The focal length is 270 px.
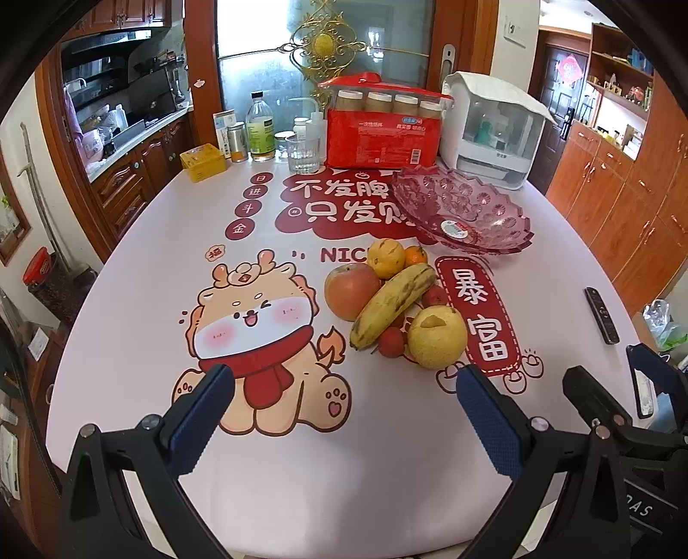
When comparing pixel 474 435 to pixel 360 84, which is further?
pixel 360 84

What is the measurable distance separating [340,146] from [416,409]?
55.2 cm

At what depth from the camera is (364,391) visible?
27.0 centimetres

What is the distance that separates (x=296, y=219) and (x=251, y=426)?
0.350 meters

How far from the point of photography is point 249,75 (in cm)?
53.1

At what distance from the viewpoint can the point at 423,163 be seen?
0.603 meters

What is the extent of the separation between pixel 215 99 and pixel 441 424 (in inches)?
35.60

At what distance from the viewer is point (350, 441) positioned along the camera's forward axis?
23.5 cm

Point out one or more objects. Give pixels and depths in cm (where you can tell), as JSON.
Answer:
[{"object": "banana", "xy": [394, 298], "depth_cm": 27.9}, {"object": "white appliance", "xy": [494, 128], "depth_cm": 49.7}, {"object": "yellow pear", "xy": [437, 338], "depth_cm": 25.7}, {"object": "pink glass bowl", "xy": [462, 212]}, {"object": "yellow tin", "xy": [201, 162], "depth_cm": 55.6}, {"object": "red apple", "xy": [351, 289], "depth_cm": 29.6}]

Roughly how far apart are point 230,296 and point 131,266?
0.246 m

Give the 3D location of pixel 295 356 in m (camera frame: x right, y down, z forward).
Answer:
(-0.054, 0.074, 0.294)

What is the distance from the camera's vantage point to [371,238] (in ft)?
1.412

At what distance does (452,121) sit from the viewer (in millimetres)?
537

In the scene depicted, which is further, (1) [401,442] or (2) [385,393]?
(2) [385,393]

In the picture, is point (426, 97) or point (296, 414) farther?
point (426, 97)

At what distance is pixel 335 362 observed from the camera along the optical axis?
0.291 metres

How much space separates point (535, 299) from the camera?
14.19 inches

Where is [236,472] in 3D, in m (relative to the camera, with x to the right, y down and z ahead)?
(-0.106, 0.182, 0.205)
